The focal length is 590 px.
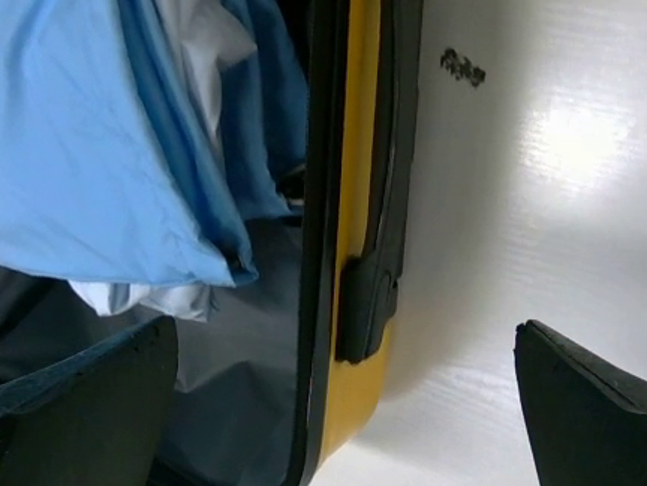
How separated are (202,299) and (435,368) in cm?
14.2

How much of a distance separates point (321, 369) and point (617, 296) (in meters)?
0.154

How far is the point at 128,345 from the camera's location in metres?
0.123

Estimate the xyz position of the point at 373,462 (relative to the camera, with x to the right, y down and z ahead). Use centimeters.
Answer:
(3.3, 14.5, 38.5)

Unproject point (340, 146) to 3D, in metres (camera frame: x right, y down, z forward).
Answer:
(0.007, -0.037, 0.228)

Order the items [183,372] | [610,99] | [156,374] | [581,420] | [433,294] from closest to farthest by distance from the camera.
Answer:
1. [581,420]
2. [156,374]
3. [610,99]
4. [433,294]
5. [183,372]

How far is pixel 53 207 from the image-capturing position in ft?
0.961

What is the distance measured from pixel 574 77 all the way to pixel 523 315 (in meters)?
0.126

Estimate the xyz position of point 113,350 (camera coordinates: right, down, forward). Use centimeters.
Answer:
(-4.2, 2.1, 11.9)

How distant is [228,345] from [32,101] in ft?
0.662

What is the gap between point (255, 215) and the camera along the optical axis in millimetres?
277

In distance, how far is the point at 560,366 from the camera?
0.359 feet

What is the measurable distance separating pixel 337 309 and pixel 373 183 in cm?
5.6

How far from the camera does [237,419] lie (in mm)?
363

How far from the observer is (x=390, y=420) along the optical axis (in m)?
0.371

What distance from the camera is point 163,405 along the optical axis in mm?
142

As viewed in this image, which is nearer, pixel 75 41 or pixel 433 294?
pixel 75 41

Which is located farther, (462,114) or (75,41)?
(462,114)

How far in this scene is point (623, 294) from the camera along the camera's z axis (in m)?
0.282

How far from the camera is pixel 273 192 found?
0.867ft

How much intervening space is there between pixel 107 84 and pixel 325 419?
0.164m

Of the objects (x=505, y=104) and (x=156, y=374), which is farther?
(x=505, y=104)

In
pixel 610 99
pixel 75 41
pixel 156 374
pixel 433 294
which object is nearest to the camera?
pixel 156 374
